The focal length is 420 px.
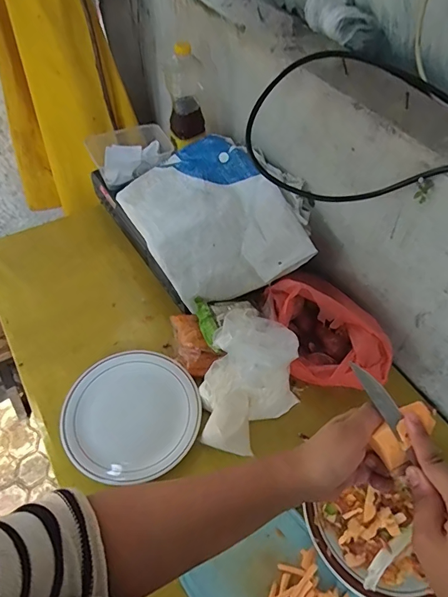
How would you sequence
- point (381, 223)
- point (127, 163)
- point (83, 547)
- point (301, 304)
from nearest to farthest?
1. point (83, 547)
2. point (381, 223)
3. point (301, 304)
4. point (127, 163)

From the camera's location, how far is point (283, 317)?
0.758 m

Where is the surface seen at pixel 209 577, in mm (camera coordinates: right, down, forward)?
(-19, 382, 570)

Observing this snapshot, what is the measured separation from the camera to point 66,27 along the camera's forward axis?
36.28 inches

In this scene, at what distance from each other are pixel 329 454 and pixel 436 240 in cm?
37.9

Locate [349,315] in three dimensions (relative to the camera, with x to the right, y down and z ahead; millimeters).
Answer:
(220, 30, 733)

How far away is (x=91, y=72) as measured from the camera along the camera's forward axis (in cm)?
101.0

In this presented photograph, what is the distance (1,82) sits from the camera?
101.5 centimetres

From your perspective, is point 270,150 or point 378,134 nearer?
point 378,134

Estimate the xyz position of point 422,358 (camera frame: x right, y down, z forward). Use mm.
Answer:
(346, 104, 727)

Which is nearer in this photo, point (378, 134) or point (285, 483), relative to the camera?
point (285, 483)

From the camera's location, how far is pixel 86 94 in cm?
105.9

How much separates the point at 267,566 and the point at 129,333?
45.2 cm

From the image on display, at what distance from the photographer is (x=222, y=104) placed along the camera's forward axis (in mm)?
908

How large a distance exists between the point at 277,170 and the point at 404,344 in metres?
0.408

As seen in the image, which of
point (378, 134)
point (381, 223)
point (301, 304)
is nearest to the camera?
point (378, 134)

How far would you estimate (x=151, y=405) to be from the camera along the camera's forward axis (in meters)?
0.701

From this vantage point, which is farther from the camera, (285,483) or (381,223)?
(381,223)

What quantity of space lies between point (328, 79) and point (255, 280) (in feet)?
1.134

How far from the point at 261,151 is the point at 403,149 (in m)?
0.343

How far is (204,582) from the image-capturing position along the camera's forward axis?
567 millimetres

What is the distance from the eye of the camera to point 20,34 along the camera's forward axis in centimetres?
90.2

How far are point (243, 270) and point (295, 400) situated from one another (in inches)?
9.85
